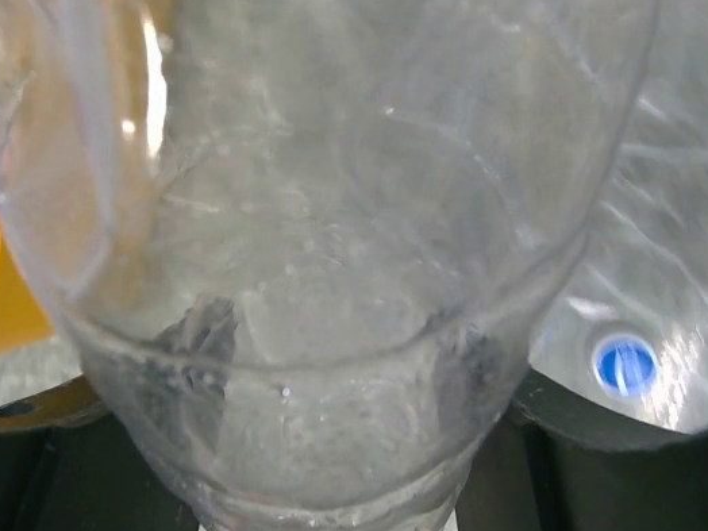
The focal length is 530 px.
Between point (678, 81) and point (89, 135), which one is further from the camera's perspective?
point (89, 135)

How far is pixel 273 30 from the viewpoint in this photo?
0.947 ft

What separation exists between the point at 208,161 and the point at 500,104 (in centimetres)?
15.8

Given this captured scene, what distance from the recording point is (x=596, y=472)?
2.18 inches

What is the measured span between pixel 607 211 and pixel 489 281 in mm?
68

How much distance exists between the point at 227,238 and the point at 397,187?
9.3 centimetres

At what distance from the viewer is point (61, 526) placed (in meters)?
0.068

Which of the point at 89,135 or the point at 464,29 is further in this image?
the point at 89,135

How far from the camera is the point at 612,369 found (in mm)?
249

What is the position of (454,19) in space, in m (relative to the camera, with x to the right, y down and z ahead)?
(0.052, -0.128, 0.271)

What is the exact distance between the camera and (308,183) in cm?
27.8

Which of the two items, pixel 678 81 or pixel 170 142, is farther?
pixel 170 142

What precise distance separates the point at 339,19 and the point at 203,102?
8.8cm

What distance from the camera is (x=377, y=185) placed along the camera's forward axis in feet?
0.893

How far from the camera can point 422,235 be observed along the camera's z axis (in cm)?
26.6

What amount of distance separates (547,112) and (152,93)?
21.5cm

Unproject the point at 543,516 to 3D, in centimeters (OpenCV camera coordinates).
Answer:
(2.5, 3.3, 7.0)

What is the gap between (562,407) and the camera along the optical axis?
0.271 feet

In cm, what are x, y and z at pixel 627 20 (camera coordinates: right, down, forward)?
(13.1, -11.8, 24.9)

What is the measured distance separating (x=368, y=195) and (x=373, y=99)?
2.03 inches

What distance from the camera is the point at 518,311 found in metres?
0.264
